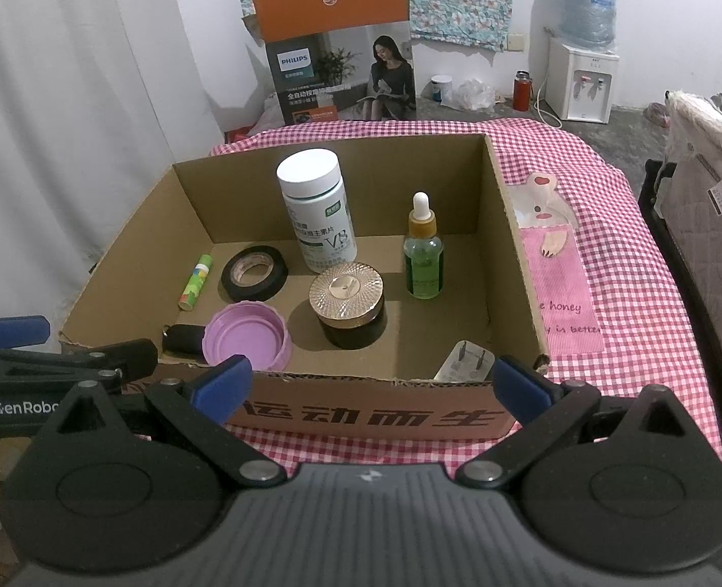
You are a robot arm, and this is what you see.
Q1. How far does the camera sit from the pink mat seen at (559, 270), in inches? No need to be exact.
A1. 13 in

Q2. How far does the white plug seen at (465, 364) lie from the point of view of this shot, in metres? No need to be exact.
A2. 0.23 m

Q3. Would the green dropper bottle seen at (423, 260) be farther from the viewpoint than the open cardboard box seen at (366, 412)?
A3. Yes

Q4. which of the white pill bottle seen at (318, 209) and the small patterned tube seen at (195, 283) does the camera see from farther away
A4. The small patterned tube

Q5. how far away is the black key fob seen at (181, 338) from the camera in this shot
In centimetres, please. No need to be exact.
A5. 33 cm

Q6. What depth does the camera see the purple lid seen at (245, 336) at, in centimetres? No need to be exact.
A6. 33 cm

